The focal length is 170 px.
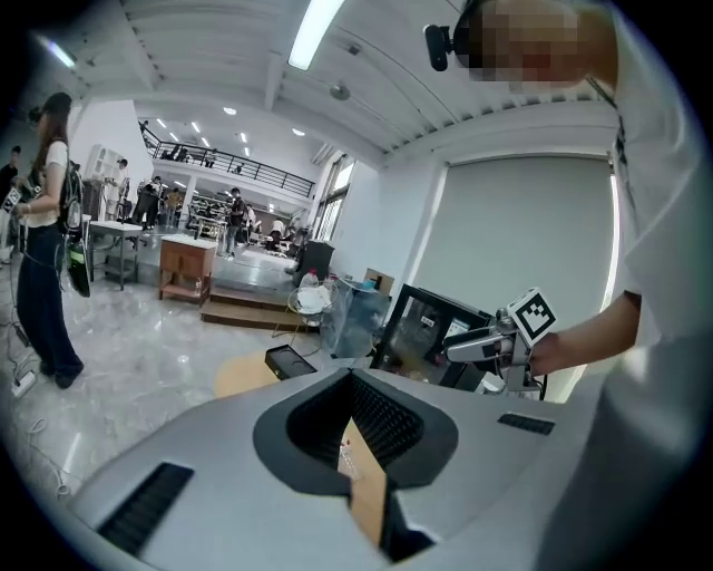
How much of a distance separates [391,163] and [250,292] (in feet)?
9.71

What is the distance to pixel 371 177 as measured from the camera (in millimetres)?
2836

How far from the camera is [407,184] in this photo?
6.565 ft

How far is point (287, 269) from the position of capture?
396.5 centimetres

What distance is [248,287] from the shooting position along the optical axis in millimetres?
2248

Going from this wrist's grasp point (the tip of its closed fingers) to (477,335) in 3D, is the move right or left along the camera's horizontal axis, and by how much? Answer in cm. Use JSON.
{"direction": "right", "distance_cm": 23.1}

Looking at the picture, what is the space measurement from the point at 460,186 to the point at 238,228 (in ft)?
14.10

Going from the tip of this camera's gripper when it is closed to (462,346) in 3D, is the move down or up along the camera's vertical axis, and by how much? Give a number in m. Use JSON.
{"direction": "down", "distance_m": 0.043}

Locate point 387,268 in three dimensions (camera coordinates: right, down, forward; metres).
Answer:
(0.424, -0.218, 2.102)

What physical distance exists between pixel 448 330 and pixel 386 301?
4.176 feet

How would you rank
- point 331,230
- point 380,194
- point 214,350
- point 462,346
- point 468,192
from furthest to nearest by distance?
point 331,230, point 380,194, point 468,192, point 214,350, point 462,346

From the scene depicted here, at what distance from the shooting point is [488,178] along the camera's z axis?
1259 mm

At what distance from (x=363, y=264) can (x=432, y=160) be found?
1.72 m

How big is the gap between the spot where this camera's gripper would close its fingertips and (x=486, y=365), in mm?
274

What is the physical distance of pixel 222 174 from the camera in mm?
4584

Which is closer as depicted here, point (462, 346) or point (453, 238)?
point (462, 346)

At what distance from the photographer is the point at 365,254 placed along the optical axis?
256.4cm

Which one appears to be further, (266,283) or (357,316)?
(266,283)

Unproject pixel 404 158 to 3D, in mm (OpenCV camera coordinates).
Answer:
(751, -1857, 2069)

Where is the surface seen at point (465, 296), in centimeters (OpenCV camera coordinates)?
(103.3, 10.0, 139.2)

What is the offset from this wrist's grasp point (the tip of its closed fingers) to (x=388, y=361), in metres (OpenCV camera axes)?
(0.164, 0.330, 0.679)

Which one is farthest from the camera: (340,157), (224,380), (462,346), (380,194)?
(340,157)

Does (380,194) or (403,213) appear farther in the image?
(380,194)

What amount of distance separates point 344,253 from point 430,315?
2.69m

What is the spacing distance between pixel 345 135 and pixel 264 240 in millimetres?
4705

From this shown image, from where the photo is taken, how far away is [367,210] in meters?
2.77

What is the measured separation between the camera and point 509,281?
1074 mm
